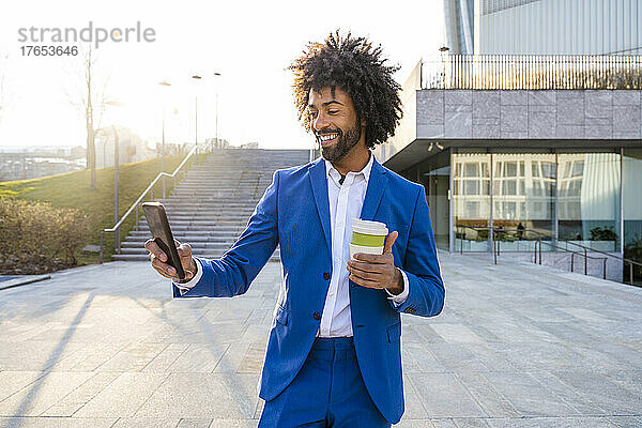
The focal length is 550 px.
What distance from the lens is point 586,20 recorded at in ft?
83.4

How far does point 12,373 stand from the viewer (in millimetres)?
4875

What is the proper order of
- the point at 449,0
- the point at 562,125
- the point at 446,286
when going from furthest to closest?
the point at 449,0 → the point at 562,125 → the point at 446,286

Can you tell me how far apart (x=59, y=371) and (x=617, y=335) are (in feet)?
20.4

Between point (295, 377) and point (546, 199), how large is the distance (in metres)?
20.4

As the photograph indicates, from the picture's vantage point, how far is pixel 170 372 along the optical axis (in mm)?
4895

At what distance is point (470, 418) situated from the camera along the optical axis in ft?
12.6

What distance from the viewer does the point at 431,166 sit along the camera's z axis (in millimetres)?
23781

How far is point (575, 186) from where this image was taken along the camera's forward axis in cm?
2056

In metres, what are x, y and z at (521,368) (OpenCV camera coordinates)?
(1.89, 1.46, 5.20)

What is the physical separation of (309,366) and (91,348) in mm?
4650

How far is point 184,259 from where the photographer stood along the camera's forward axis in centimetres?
182

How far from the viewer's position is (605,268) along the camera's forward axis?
1869cm

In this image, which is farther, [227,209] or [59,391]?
[227,209]

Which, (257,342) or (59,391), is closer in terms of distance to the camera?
(59,391)

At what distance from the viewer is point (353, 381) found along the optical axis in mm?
1879

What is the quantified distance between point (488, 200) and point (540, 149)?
9.07 feet

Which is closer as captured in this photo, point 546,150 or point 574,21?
point 546,150

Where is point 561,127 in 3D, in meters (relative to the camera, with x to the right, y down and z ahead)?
(7.77, -2.79, 17.84)

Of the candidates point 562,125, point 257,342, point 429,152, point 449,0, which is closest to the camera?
point 257,342

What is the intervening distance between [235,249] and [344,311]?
470 mm

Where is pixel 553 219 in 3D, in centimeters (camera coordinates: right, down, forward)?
(860, 22, 2038)

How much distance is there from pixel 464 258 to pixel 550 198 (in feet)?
16.2
